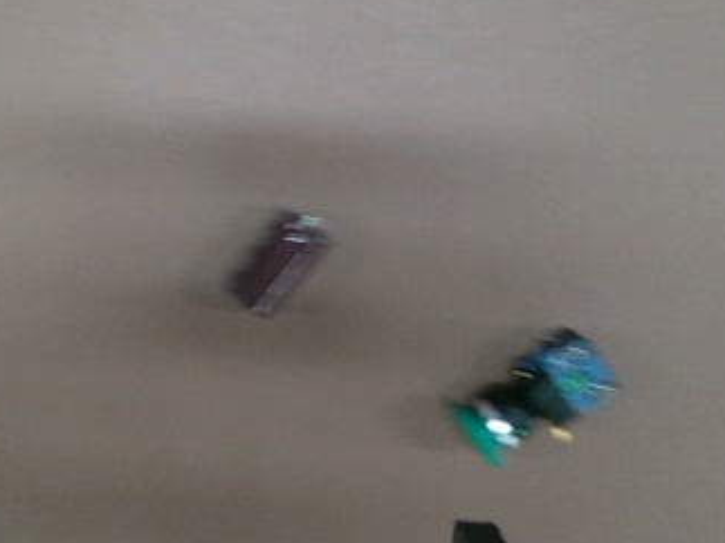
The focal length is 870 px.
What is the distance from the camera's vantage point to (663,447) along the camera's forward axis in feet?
1.65

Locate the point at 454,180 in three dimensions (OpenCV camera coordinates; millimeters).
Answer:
(47, -48, 460)

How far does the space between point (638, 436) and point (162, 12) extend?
34.2cm

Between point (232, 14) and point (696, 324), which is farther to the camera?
point (696, 324)

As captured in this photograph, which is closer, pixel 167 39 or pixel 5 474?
pixel 167 39

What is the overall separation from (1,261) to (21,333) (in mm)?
41

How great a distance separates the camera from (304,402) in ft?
1.57

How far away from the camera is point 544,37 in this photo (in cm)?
44.8

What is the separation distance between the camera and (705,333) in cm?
49.0

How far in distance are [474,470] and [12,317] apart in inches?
10.49

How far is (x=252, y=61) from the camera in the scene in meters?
0.44

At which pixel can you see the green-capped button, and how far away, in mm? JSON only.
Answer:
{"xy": [537, 396], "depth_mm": 465}

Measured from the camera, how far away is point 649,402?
0.49 metres

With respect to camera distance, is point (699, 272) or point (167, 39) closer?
point (167, 39)

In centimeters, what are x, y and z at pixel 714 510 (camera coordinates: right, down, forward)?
(19.3, 13.2, 51.2)

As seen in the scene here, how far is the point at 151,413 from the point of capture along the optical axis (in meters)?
0.47

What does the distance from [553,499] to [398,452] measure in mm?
91

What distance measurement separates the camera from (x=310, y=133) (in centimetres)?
44.7
